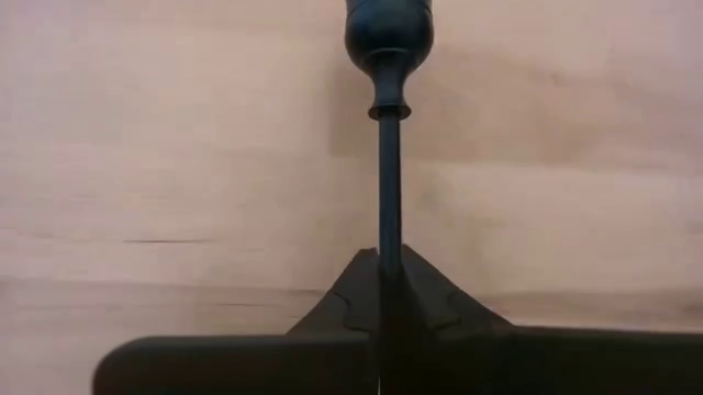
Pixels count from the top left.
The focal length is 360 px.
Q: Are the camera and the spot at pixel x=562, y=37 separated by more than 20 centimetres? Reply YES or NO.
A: NO
